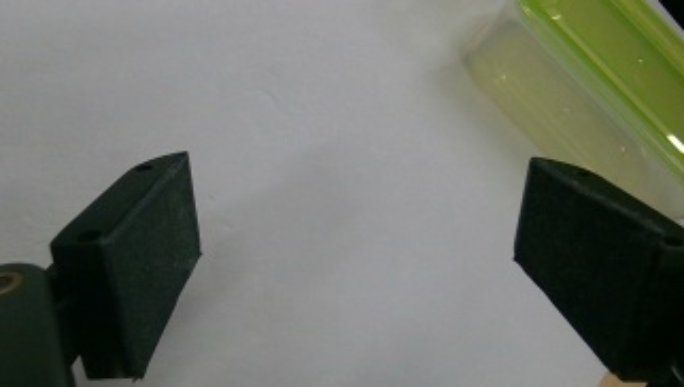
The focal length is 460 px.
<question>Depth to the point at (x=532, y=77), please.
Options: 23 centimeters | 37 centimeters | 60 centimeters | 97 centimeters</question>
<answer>23 centimeters</answer>
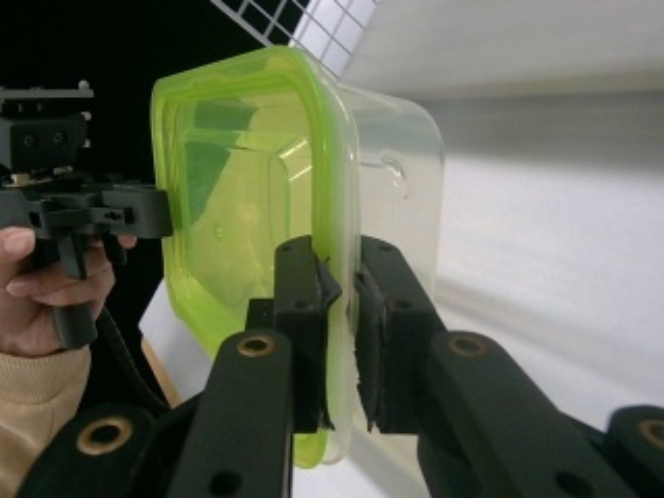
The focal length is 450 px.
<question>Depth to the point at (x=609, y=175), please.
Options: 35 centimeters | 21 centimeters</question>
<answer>21 centimeters</answer>
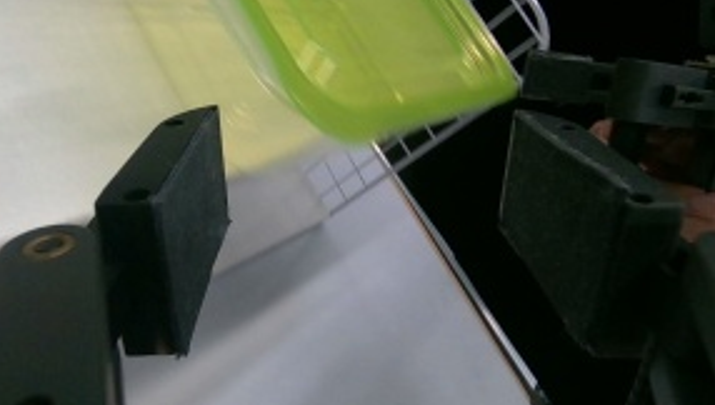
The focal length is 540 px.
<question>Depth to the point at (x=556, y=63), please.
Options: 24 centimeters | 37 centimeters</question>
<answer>24 centimeters</answer>
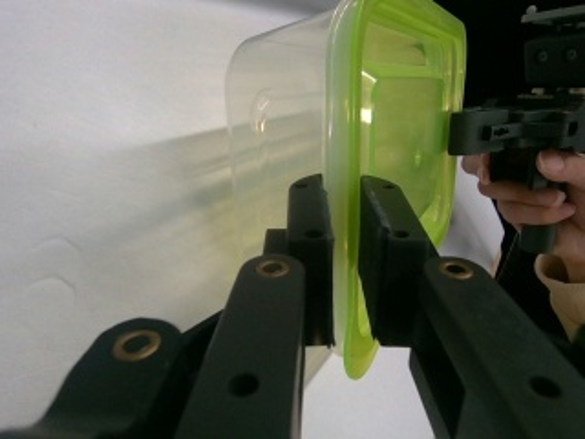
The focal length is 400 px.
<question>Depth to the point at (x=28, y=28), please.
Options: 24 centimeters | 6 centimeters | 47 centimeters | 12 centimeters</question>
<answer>12 centimeters</answer>
